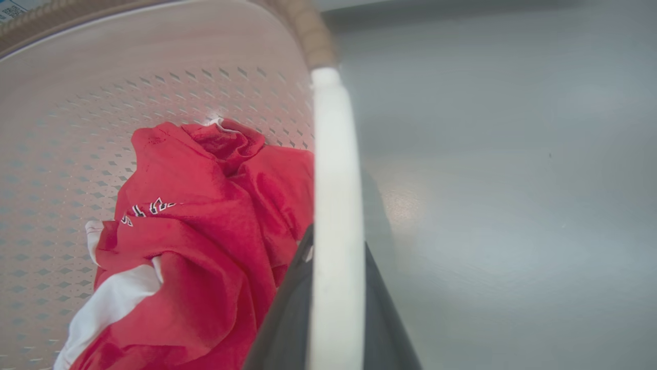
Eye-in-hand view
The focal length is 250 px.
### Along the viewing direction, how far away is point (45, 251)? Answer in inches. Use a full sentence.
Point (45, 251) is at a depth of 7.3 inches.

